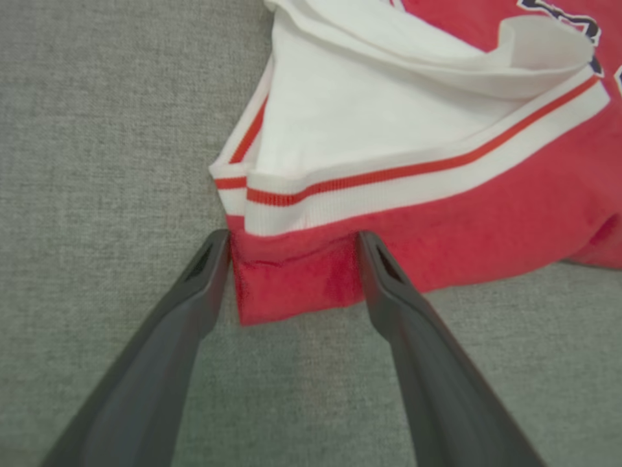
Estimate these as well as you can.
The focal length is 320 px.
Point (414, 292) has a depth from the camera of 3.2in.
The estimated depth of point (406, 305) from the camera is 3.1in.
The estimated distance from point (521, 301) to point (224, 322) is 4.5in.
